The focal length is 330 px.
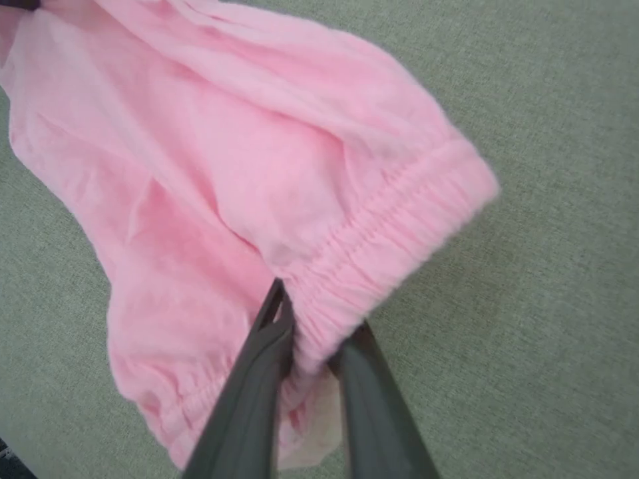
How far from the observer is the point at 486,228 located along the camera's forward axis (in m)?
0.174

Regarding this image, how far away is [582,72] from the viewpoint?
19.6 centimetres

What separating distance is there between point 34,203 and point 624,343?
0.357 meters

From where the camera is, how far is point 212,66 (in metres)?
0.161

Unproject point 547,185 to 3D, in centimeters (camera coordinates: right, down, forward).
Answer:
(12.3, -2.9, 17.7)

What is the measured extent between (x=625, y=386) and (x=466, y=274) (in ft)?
0.292

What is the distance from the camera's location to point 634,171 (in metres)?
0.175

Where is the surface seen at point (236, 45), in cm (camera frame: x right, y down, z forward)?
(-4.1, -9.7, 16.0)

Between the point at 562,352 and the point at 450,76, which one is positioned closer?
the point at 562,352

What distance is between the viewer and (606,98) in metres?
0.190

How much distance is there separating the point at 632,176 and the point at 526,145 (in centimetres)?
5.7

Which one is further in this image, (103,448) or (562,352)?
(103,448)

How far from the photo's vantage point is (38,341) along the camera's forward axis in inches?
8.00

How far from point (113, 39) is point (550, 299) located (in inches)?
11.46

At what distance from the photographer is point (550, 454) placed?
0.496 ft

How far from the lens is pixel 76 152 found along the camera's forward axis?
7.95 inches

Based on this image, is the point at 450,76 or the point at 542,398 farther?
the point at 450,76
